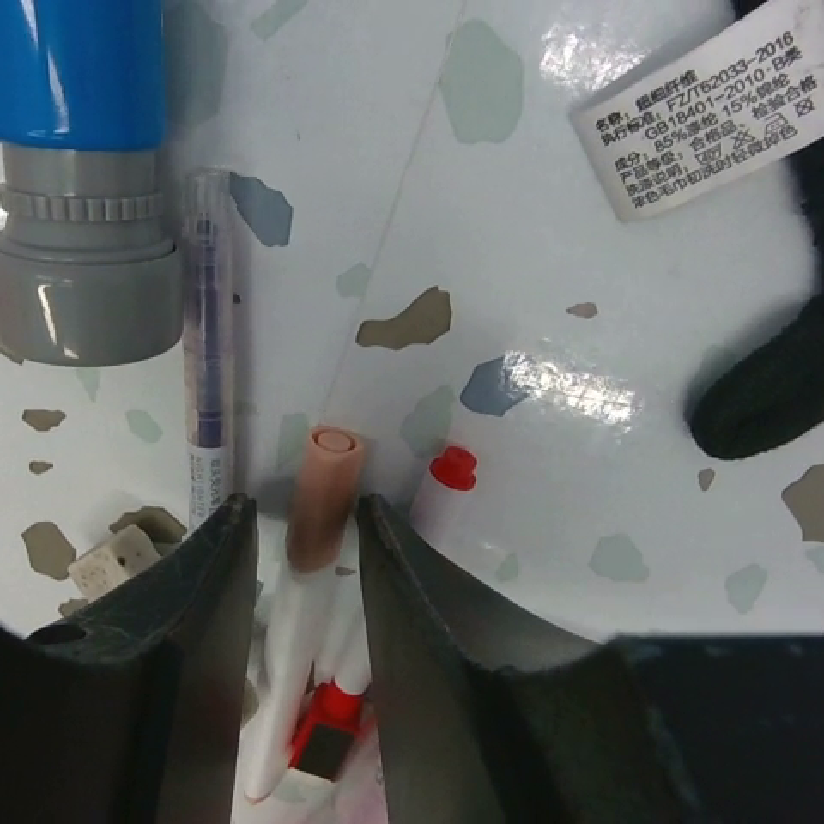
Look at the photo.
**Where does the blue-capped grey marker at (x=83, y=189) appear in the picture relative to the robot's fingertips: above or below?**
above

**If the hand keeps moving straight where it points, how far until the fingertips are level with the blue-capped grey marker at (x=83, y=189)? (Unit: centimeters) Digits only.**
1.1

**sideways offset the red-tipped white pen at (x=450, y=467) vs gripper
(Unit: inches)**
right 1.2

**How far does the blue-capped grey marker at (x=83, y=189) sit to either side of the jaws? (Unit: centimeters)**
left 3.4

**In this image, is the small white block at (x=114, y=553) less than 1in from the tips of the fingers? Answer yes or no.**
no

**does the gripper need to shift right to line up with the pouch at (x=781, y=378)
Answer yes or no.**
yes

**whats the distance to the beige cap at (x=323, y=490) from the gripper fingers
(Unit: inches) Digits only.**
0.4

